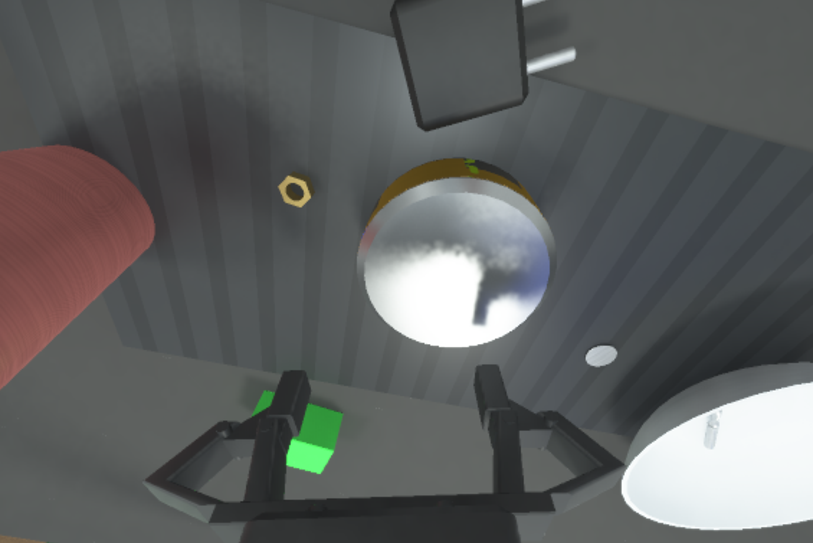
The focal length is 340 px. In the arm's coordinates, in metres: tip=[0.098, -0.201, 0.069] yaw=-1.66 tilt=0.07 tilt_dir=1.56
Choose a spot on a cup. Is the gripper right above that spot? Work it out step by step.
Cup: at (33, 255)
Where the gripper would land: (402, 296)
Offset right in the image ≈ -0.118 m
Offset up in the image ≈ 0.061 m
Image right, in the arm's axes = (cos(yaw), sin(yaw)) = (cos(-1.66), sin(-1.66)) = (-0.089, -0.996)
Image up, in the arm's axes = (-sin(yaw), cos(yaw)) = (0.996, -0.089)
Move = offset right · image right + offset up · image up = -0.118 · (-0.089, -0.996) + 0.061 · (0.996, -0.089) = (0.071, 0.112) m
Goal = tip + move = (0.098, -0.201) + (0.071, 0.112) = (0.169, -0.089) m
Length of the move = √(0.071² + 0.112²) = 0.133 m
Lined up (within 0.02 m)? 0.133 ≥ 0.02, so no
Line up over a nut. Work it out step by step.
Nut: at (291, 193)
Where the gripper would land: (402, 296)
Offset right in the image ≈ -0.049 m
Offset up in the image ≈ 0.061 m
Image right, in the arm's axes = (cos(yaw), sin(yaw)) = (cos(-1.66), sin(-1.66)) = (-0.089, -0.996)
Image up, in the arm's axes = (-sin(yaw), cos(yaw)) = (0.996, -0.089)
Move = offset right · image right + offset up · image up = -0.049 · (-0.089, -0.996) + 0.061 · (0.996, -0.089) = (0.065, 0.043) m
Goal = tip + move = (0.098, -0.201) + (0.065, 0.043) = (0.163, -0.158) m
Length of the move = √(0.065² + 0.043²) = 0.078 m
Already lined up (within 0.02 m)? 0.078 ≥ 0.02, so no
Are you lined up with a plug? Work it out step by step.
Plug: at (471, 43)
Where the gripper would land: (402, 296)
Offset right in the image ≈ 0.029 m
Offset up in the image ≈ 0.116 m
Image right, in the arm's axes = (cos(yaw), sin(yaw)) = (cos(-1.66), sin(-1.66)) = (-0.089, -0.996)
Image up, in the arm's axes = (-sin(yaw), cos(yaw)) = (0.996, -0.089)
Move = offset right · image right + offset up · image up = 0.029 · (-0.089, -0.996) + 0.116 · (0.996, -0.089) = (0.113, -0.039) m
Goal = tip + move = (0.098, -0.201) + (0.113, -0.039) = (0.211, -0.240) m
Length of the move = √(0.113² + (-0.039)²) = 0.120 m
Lined up (within 0.02 m)? 0.120 ≥ 0.02, so no
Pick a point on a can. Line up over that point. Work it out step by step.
Can: at (455, 254)
Where the gripper would land: (402, 296)
Offset right in the image ≈ 0.026 m
Offset up in the image ≈ 0.047 m
Image right, in the arm's axes = (cos(yaw), sin(yaw)) = (cos(-1.66), sin(-1.66)) = (-0.089, -0.996)
Image up, in the arm's axes = (-sin(yaw), cos(yaw)) = (0.996, -0.089)
Move = offset right · image right + offset up · image up = 0.026 · (-0.089, -0.996) + 0.047 · (0.996, -0.089) = (0.044, -0.030) m
Goal = tip + move = (0.098, -0.201) + (0.044, -0.030) = (0.142, -0.231) m
Length of the move = √(0.044² + (-0.030)²) = 0.053 m
Already lined up (within 0.02 m)? 0.053 ≥ 0.02, so no
